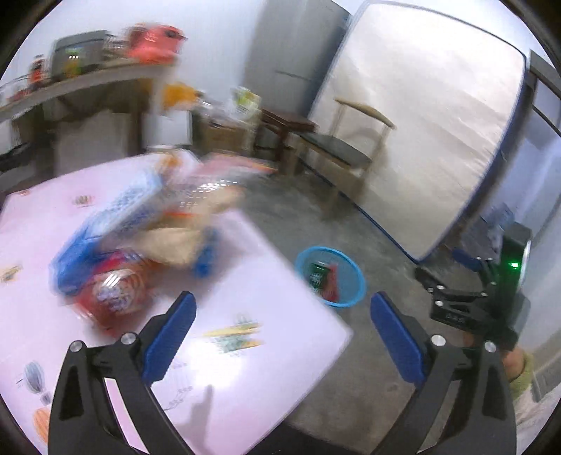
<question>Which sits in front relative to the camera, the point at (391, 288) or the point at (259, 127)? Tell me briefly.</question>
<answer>Looks like the point at (391, 288).</answer>
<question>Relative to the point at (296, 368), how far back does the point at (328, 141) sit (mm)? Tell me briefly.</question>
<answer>1019 millimeters farther.</answer>
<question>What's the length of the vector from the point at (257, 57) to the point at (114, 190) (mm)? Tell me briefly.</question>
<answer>Around 1945 millimeters.</answer>
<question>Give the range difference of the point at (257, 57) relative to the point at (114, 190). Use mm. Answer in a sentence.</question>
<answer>The point at (257, 57) is 1147 millimeters farther back.</answer>
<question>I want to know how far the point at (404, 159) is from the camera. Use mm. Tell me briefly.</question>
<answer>Looks like 1198 millimeters.</answer>
